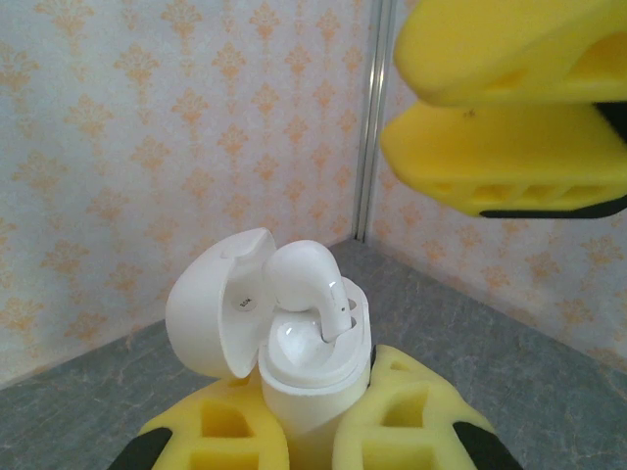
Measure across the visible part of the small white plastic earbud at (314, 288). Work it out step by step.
Real span ≈ 1.3 cm
Edges: (283, 308), (340, 273)
Span in the image = √((340 - 283)² + (308 - 273)²) = 67 px
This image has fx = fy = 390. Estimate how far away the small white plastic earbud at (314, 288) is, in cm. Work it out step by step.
Depth = focal length · real span / span in the image = 390 · 1.3 / 67 = 7.6 cm
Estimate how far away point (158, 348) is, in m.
0.609
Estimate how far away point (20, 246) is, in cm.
49.6
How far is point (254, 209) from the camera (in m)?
0.744
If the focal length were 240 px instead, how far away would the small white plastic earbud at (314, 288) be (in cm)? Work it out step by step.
Depth = focal length · real span / span in the image = 240 · 1.3 / 67 = 4.7 cm
